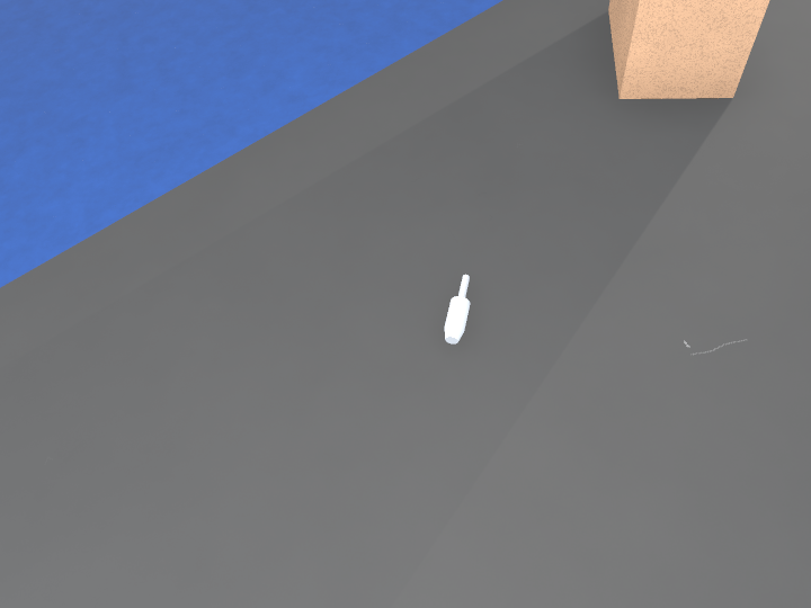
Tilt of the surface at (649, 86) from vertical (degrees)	0
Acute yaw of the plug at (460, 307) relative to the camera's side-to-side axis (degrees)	77
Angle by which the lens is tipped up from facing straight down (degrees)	36
